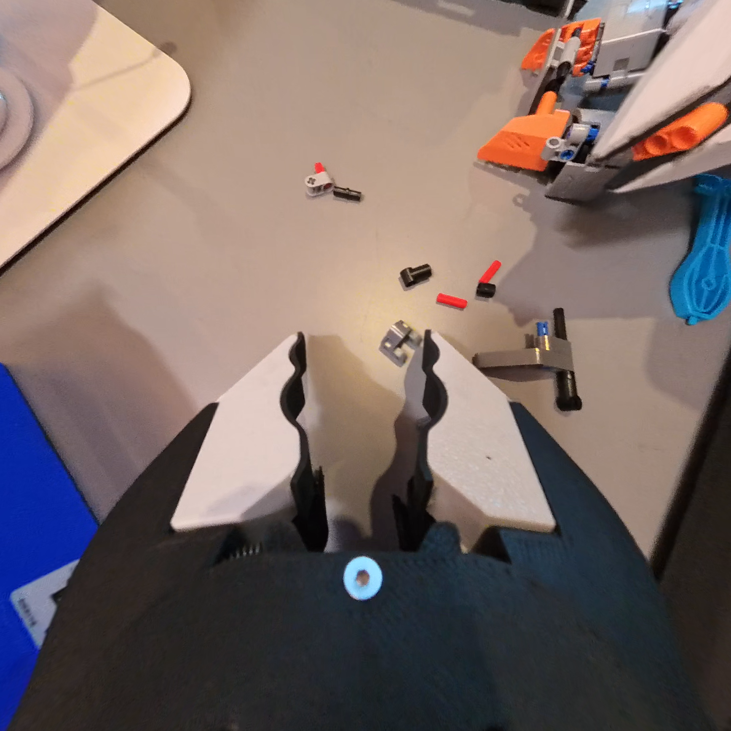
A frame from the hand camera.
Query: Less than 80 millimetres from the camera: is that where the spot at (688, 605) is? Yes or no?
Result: no
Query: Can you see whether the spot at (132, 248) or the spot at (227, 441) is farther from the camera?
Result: the spot at (132, 248)
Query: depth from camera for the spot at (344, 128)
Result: around 188 millimetres
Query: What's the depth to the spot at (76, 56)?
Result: around 188 millimetres
